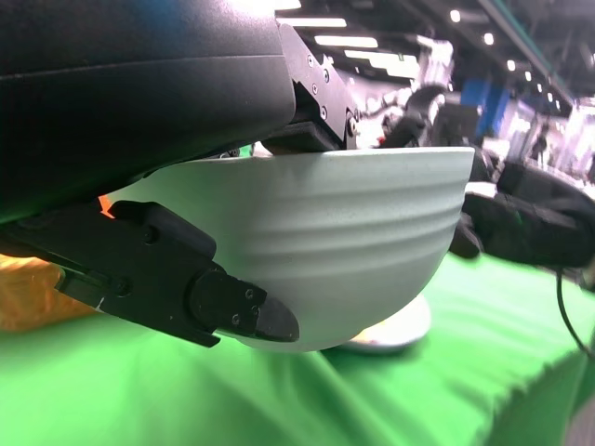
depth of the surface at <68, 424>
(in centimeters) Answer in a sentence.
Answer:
The camera is separated from the surface at <68, 424> by 23.6 centimeters.
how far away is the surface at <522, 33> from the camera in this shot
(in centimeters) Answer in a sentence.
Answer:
The surface at <522, 33> is at a depth of 498.5 centimeters.
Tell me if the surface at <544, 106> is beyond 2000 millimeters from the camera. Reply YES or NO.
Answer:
YES.
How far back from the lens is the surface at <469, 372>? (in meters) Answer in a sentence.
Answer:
The camera is separated from the surface at <469, 372> by 0.379 meters.
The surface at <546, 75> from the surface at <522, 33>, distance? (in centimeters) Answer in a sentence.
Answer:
The direct distance between the surface at <546, 75> and the surface at <522, 33> works out to 67.6 centimeters.
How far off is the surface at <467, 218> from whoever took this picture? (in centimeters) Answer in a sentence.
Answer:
Along the camera's viewing axis, the surface at <467, 218> is 32.2 centimeters out.
